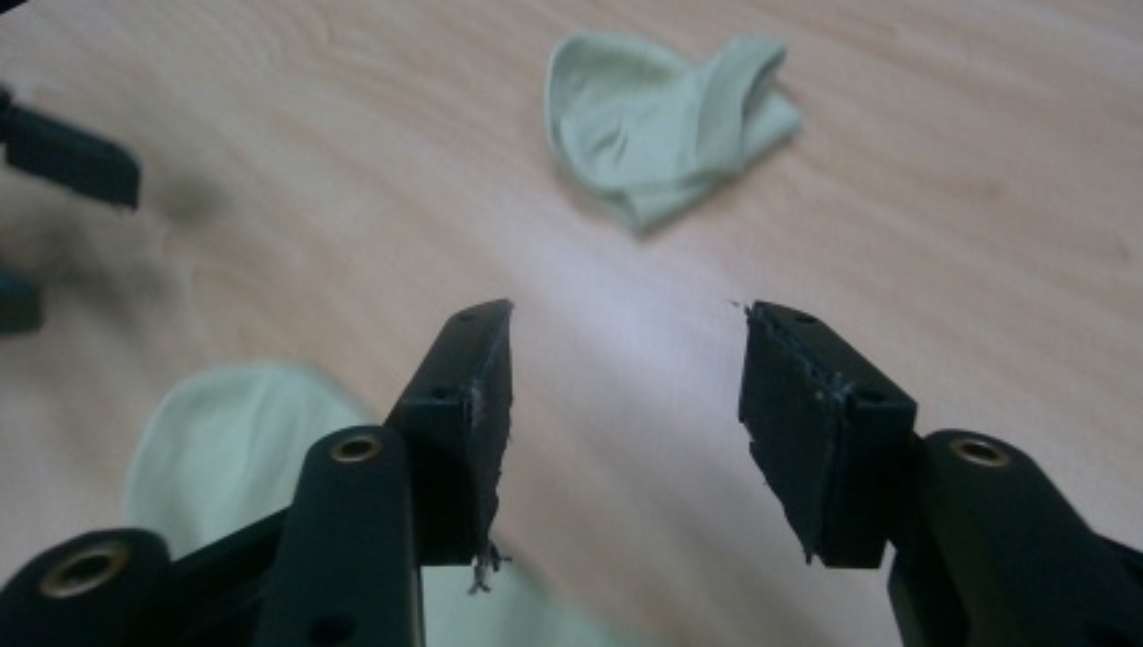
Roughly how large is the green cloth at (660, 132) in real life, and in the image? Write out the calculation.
True size ≈ 9.7 cm
Edge pixels: (548, 132), (793, 132)
Size in the image = 793 − 548 = 245 px
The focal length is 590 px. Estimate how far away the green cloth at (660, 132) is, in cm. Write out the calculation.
Depth = focal length × true size / size in the image = 590 × 9.7 / 245 = 23.4 cm
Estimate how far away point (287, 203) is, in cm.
24.4
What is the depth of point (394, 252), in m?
0.225
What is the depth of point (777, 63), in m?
0.224
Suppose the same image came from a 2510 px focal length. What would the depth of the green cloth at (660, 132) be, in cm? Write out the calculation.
Depth = focal length × true size / size in the image = 2510 × 9.7 / 245 = 99.4 cm
